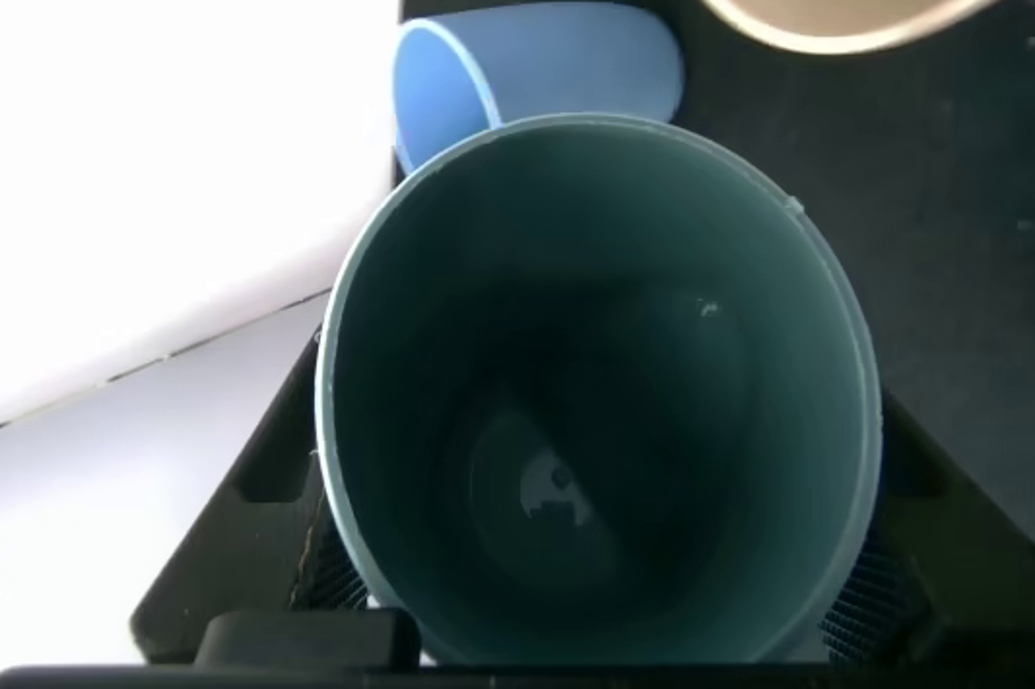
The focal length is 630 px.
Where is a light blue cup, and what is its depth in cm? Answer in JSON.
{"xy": [501, 65], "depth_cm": 20.3}
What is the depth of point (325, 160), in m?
0.496
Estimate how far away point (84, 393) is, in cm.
56.9
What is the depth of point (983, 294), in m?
0.192
